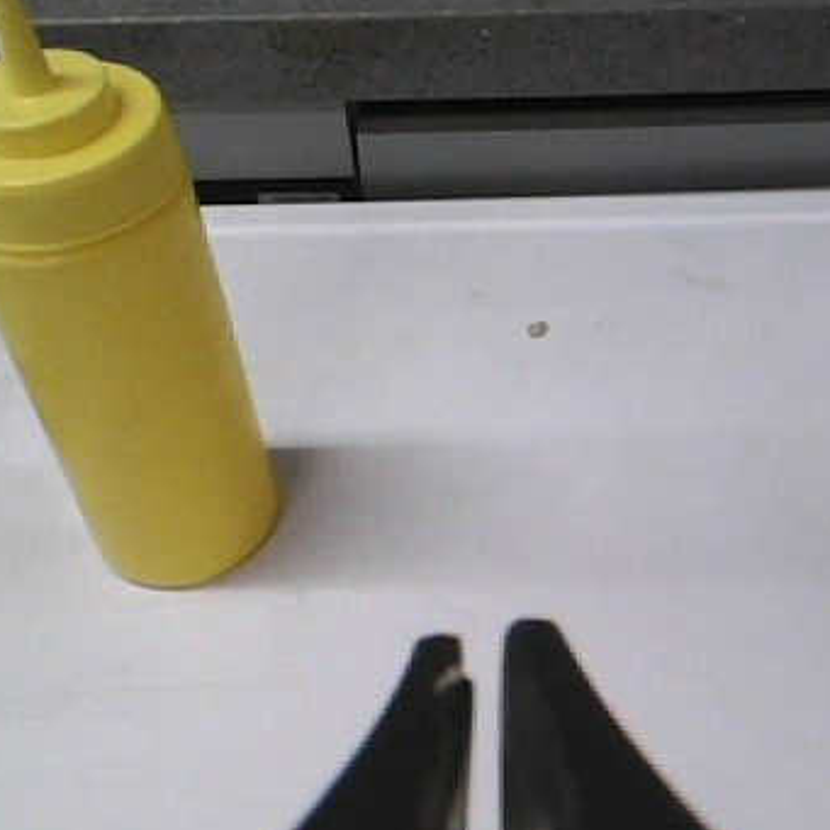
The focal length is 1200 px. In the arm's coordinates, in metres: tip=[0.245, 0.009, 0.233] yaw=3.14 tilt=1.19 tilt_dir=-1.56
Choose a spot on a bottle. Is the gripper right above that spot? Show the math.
Bottle: at (57, 156)
Going straight down, the gripper lands: below the image
Offset right in the image ≈ -0.108 m
Offset up in the image ≈ 0.191 m
Image right, in the arm's axes = (cos(yaw), sin(yaw)) = (cos(3.14), sin(3.14)) = (-1.000, 0.002)
Image up, in the arm's axes = (-sin(yaw), cos(yaw)) = (-0.002, -1.000)
Move = offset right × image right + offset up × image up = -0.108 × (-1.000, 0.002) + 0.191 × (-0.002, -1.000) = (0.108, -0.191) m
Goal = tip + move = (0.245, 0.009) + (0.108, -0.191) = (0.353, -0.182) m
Distance to move = √(0.108² + (-0.191)²) = 0.219 m
Lined up (within 0.02 m)? 0.219 ≥ 0.02, so no
